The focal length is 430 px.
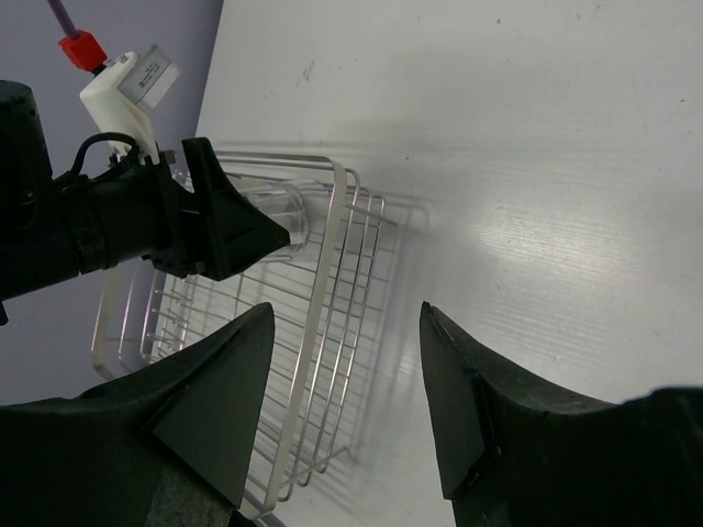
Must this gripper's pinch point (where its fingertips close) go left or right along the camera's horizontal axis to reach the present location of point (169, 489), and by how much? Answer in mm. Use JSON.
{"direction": "left", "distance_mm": 27}

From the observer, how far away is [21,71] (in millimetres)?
551

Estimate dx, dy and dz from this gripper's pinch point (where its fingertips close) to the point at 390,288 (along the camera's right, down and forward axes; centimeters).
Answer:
(3.5, 0.8, 27.6)

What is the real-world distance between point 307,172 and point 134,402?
0.473 metres

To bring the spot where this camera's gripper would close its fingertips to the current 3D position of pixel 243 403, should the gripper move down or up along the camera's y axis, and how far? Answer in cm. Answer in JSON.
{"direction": "down", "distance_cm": 1.9}

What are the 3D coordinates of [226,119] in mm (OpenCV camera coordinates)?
(-201, -213, 644)

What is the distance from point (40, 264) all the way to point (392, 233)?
287 mm

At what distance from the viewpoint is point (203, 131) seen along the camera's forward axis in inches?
26.91

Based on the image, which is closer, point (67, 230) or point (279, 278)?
point (67, 230)

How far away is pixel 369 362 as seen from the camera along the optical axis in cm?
43.2

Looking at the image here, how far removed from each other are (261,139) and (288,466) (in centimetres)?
41.2

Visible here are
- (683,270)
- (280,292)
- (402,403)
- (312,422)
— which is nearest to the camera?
(683,270)

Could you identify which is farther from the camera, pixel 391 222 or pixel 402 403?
pixel 391 222

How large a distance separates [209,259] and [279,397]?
256mm

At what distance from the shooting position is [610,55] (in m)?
0.321

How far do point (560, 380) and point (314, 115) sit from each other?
0.391 m

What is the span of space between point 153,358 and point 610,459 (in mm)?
783

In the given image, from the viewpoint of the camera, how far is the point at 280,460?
345 mm

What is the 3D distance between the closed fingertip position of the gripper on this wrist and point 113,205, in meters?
0.197

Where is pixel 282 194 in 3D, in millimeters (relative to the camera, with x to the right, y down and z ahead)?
(-88, -74, 487)

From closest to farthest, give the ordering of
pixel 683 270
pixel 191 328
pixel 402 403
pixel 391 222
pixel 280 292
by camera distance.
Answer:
pixel 683 270 → pixel 402 403 → pixel 391 222 → pixel 280 292 → pixel 191 328

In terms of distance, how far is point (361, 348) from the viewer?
440 mm

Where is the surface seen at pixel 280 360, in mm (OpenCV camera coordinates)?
(-95, 119, 513)

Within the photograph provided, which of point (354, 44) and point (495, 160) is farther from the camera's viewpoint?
point (354, 44)

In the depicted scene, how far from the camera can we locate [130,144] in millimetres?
274

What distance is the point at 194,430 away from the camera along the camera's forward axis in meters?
0.082

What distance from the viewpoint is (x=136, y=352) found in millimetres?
714
